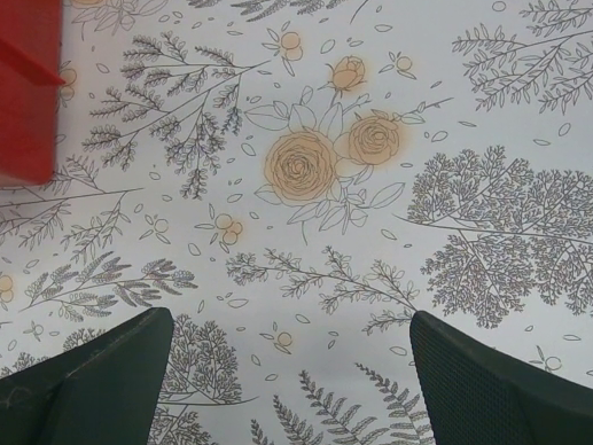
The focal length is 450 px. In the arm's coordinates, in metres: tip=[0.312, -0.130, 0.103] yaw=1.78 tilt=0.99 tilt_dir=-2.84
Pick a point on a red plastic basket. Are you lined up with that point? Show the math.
Red plastic basket: pixel (0, 84)
Spot straight below the gripper: (313, 319)
Error right in the picture ≈ -0.150 m
Error up in the picture ≈ 0.116 m
Picture right, in the arm's axes = (cos(yaw), sin(yaw)) = (cos(1.78), sin(1.78)) = (-0.208, 0.978)
Picture up, in the arm's axes = (-sin(yaw), cos(yaw)) = (-0.978, -0.208)
Move = error right * picture right + error up * picture up = -0.150 * (-0.208, 0.978) + 0.116 * (-0.978, -0.208) = (-0.082, -0.171) m
Target = tip + move = (0.312, -0.130) + (-0.082, -0.171) = (0.230, -0.301) m
Length of the move = sqrt((-0.082)^2 + (-0.171)^2) = 0.190 m
Lined up (within 0.02 m)? 0.190 >= 0.02, so no
